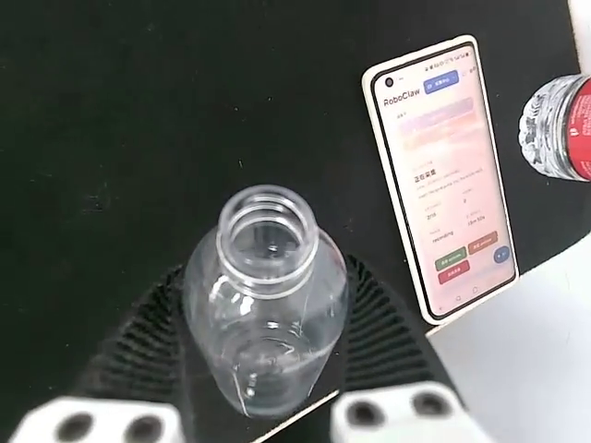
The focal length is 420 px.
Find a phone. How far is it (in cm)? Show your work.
Position in the image: (441, 174)
Opposite edges: (416, 52), (480, 300)
Apparent size = √((480 - 416)² + (300 - 52)²) = 256 px
Actual size ≈ 15.8 cm
Distance from the camera = focal length × actual size / apparent size = 420 × 15.8 / 256 = 25.9 cm
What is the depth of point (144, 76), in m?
0.192
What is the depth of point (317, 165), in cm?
22.4
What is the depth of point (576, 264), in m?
0.328
